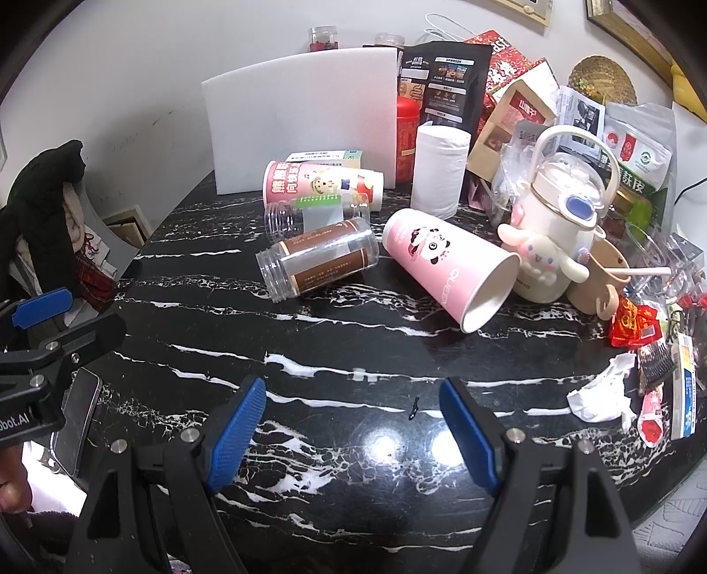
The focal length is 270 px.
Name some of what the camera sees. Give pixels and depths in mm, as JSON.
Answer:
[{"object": "black white-veined marble worktop", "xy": [354, 353], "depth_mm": 249}, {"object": "white cartoon-dog kettle", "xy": [553, 239], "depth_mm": 197}, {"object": "brown label", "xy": [329, 270], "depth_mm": 266}]

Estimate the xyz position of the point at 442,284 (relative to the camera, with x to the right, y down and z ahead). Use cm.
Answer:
(8.0, -1.9, 23.0)

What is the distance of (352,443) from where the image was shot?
0.650 ft

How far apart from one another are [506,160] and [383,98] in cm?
19.8

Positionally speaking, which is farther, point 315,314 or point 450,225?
point 315,314

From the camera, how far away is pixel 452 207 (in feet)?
1.206

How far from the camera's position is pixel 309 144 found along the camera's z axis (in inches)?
15.50

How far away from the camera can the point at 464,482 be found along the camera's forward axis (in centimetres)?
16.9

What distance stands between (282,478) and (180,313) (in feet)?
0.754

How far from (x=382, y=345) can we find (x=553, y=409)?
187 mm

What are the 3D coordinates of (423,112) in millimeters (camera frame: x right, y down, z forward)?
(127, -343, 382)

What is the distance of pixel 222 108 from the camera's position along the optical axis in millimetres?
350

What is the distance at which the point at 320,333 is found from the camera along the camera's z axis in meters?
0.265

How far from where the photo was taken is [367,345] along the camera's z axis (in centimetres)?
25.4

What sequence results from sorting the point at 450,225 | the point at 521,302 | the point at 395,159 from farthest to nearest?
the point at 395,159 → the point at 521,302 → the point at 450,225

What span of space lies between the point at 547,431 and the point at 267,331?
0.967ft

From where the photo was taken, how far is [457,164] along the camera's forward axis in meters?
0.308

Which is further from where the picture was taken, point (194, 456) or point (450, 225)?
point (450, 225)
